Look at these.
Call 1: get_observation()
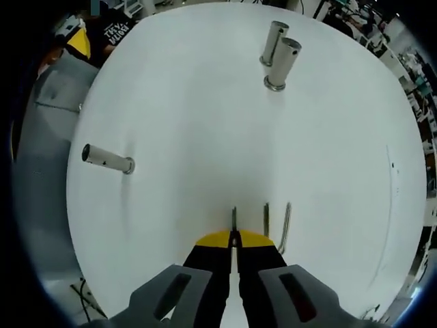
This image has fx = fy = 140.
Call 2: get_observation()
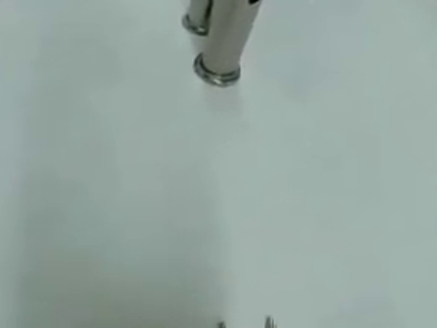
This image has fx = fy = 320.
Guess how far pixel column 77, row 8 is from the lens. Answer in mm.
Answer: 191
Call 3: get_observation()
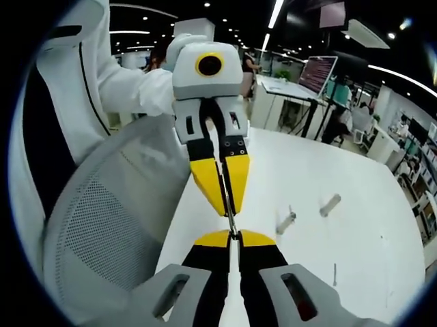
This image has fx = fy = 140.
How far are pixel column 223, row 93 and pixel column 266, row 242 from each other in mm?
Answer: 149
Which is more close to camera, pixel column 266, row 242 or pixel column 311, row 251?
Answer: pixel column 266, row 242
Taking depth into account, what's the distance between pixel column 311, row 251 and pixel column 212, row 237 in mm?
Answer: 248
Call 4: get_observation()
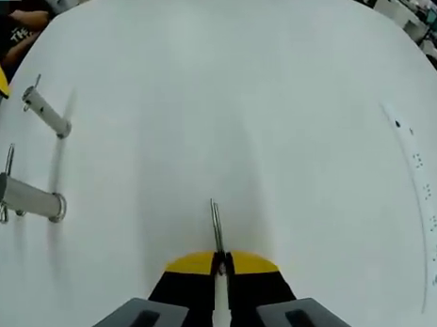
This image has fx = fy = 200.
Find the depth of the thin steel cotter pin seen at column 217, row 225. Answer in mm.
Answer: 128
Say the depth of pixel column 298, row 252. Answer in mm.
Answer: 123
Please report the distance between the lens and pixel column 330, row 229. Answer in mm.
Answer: 129
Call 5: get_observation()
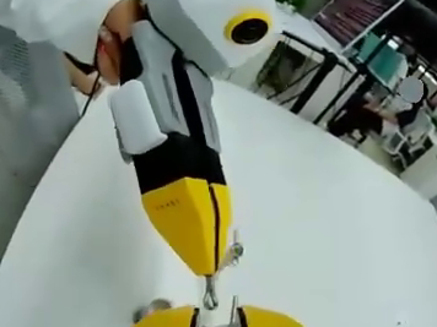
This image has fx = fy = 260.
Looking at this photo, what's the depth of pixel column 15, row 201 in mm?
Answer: 251
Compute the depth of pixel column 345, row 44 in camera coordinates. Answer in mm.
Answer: 546
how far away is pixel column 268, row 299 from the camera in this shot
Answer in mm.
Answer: 266
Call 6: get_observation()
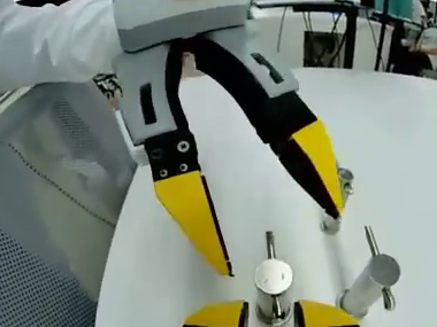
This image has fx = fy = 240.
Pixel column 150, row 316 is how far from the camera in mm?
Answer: 159
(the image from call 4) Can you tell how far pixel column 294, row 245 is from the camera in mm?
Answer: 125
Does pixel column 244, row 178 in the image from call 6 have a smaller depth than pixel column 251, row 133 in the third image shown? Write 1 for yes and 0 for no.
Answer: 1
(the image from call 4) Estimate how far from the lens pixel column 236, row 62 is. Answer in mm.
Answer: 187
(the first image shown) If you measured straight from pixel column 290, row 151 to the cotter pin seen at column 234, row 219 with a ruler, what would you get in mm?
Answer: 85
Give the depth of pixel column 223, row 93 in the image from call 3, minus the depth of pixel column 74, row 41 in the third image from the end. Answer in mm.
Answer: -65
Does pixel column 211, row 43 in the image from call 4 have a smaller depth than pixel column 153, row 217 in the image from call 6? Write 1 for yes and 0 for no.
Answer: 1
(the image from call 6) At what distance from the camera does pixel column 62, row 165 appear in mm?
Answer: 254
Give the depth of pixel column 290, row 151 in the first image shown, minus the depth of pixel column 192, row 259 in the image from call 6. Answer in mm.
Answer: -61
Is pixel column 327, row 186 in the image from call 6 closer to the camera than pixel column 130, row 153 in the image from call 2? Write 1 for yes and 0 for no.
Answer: 1
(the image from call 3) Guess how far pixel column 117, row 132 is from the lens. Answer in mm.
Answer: 200
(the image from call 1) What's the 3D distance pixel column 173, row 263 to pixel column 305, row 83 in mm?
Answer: 262
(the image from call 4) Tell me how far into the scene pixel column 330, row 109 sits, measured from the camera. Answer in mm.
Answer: 171
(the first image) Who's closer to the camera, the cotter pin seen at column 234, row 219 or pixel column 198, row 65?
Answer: cotter pin seen at column 234, row 219
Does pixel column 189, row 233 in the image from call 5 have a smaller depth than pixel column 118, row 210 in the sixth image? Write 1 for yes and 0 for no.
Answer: 1
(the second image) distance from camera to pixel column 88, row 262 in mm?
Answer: 118
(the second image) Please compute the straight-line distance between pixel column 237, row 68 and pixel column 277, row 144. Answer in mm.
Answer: 49
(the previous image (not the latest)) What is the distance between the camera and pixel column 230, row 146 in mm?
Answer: 421
